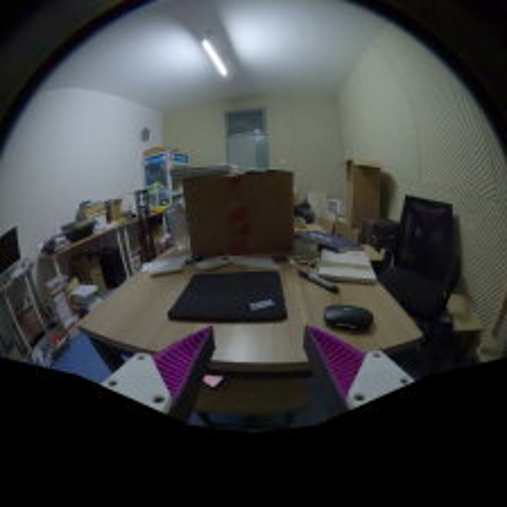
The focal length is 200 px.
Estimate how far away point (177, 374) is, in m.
0.084
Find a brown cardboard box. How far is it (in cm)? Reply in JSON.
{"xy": [238, 213], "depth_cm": 71.3}
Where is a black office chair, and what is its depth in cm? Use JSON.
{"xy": [422, 245], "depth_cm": 98.2}
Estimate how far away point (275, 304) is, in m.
0.420
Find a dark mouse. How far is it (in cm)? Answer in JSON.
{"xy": [347, 318], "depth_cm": 32.0}
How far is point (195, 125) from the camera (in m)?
3.510
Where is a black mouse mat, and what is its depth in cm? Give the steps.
Position in the image: (229, 295)
Edge pixels: (179, 297), (284, 297)
Size in pixels = 284 − 179 = 105 px
Actual size ≈ 25.2 cm
Distance = focal length × actual size ÷ size in pixels = 200 × 25.2 ÷ 105 = 48.0 cm
